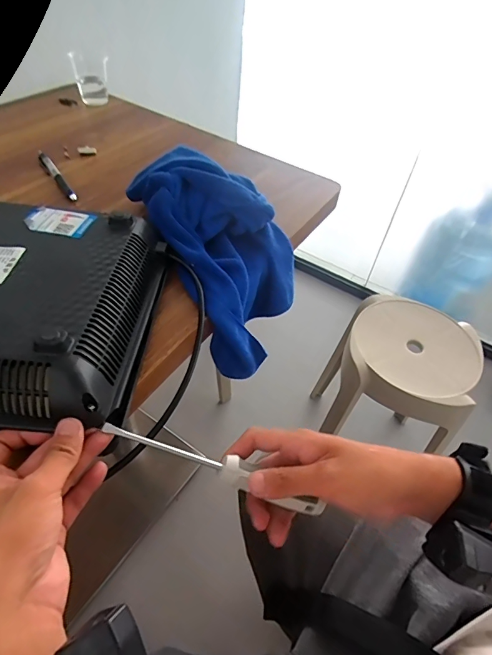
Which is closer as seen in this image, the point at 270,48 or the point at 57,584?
the point at 57,584

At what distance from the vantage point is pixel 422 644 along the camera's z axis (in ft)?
1.151

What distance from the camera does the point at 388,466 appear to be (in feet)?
0.948

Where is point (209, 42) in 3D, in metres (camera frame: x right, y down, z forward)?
(-0.114, -0.886, 1.253)

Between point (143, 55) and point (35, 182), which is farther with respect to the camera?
point (143, 55)

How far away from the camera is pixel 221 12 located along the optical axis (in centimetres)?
119.0

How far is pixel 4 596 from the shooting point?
20.3 centimetres

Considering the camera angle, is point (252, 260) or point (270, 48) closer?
point (252, 260)

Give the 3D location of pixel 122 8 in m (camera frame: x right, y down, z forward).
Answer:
(-0.334, -0.862, 1.086)

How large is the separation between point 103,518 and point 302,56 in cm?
142.8

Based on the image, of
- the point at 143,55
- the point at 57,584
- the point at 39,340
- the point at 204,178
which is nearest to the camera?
the point at 57,584

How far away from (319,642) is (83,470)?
0.298 m

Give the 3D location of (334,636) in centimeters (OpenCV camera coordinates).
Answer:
(8.5, 29.4, 38.3)

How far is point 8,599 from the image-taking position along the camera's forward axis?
0.203 m

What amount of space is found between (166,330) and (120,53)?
113.0 cm

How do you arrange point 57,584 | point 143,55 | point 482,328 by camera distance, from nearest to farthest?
point 57,584, point 143,55, point 482,328

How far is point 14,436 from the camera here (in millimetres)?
290

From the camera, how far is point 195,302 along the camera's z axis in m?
0.433

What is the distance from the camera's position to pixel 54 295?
0.338m

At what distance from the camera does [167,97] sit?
132.2 centimetres

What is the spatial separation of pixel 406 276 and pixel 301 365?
490 mm

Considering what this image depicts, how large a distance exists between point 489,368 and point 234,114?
1.257 metres

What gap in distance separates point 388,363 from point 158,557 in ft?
2.528
